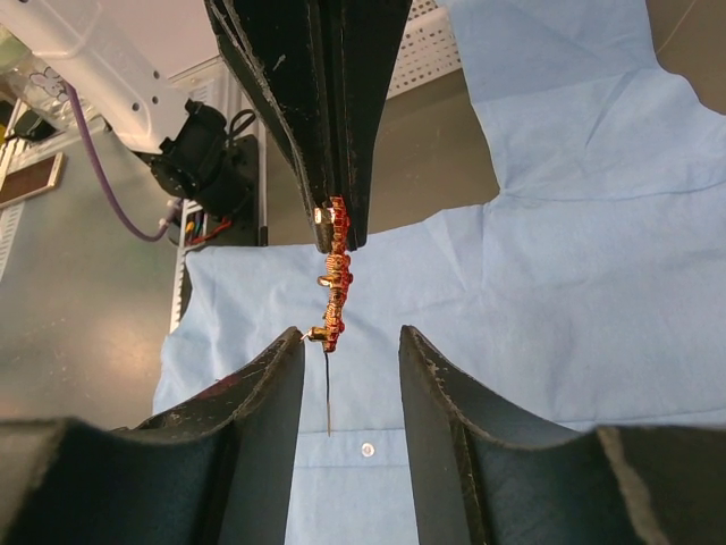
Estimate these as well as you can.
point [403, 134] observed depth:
51 cm
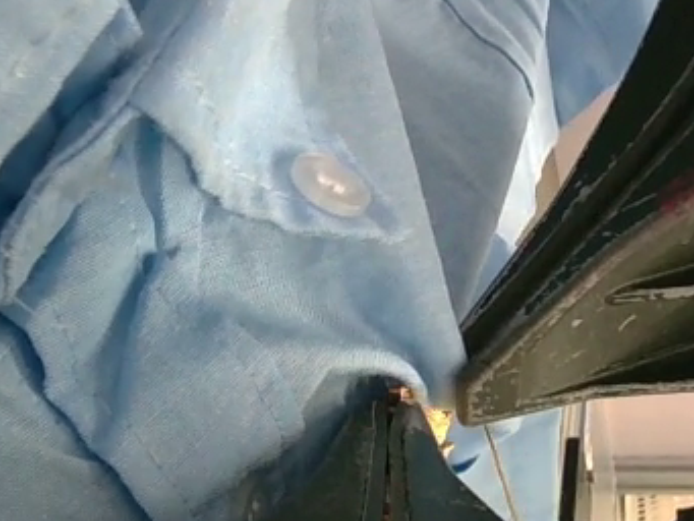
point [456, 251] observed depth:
19 cm
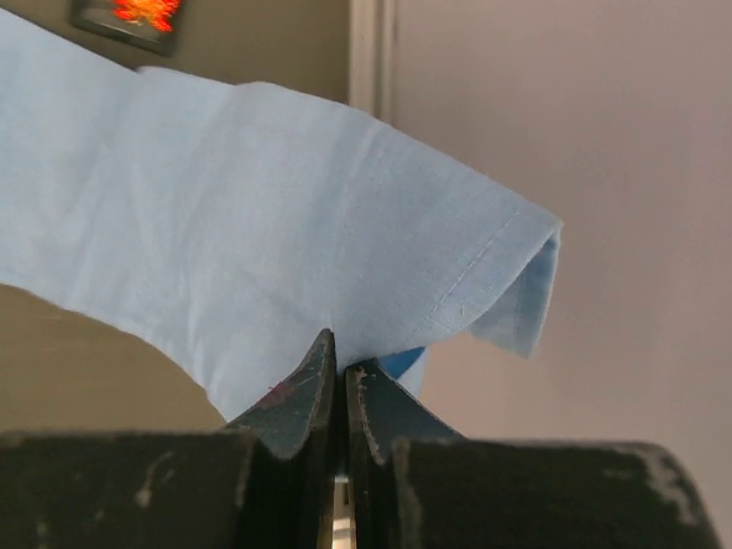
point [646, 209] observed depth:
21 cm
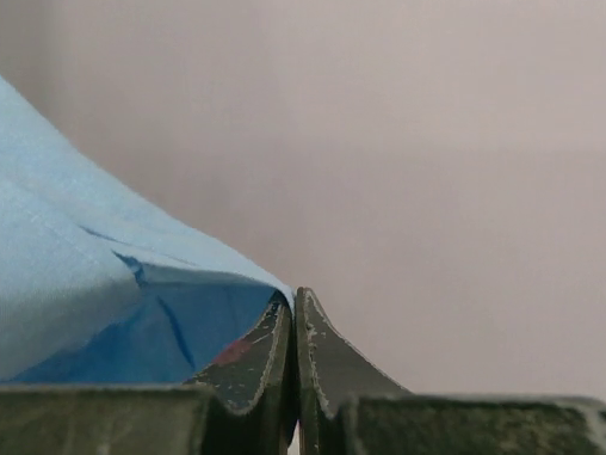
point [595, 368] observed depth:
57 cm
